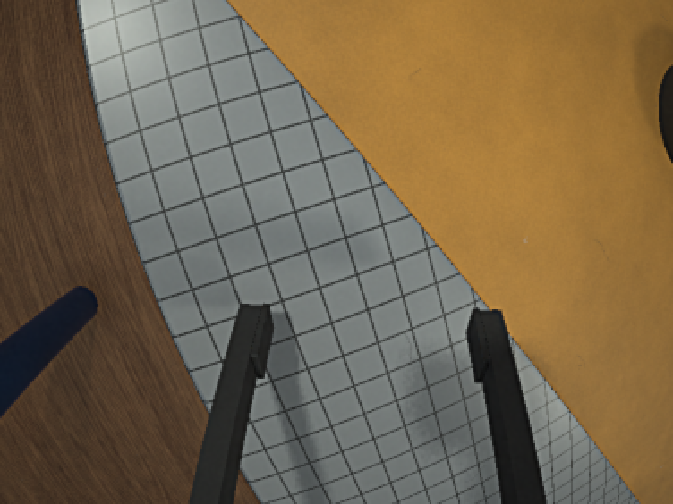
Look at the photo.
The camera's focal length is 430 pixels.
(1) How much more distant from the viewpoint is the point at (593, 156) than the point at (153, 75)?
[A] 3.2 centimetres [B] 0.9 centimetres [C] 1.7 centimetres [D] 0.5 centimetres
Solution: A
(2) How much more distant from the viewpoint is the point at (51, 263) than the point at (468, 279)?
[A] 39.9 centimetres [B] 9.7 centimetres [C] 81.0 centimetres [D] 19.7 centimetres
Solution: C
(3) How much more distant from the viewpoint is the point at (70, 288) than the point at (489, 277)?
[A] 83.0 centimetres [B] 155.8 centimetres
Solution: A
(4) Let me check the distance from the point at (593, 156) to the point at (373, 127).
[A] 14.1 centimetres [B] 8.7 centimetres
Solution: B
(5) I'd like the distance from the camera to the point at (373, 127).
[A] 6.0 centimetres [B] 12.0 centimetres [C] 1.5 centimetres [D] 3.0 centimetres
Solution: B
